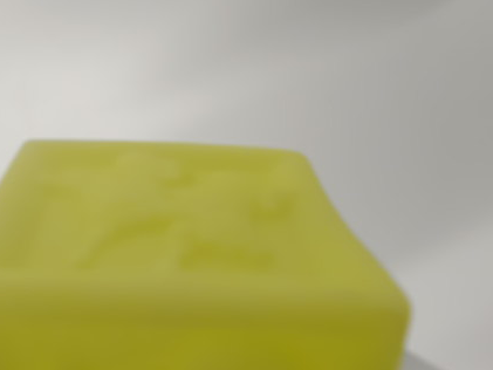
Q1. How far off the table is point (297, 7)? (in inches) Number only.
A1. 0.0

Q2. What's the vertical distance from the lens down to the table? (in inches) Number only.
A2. 10.7

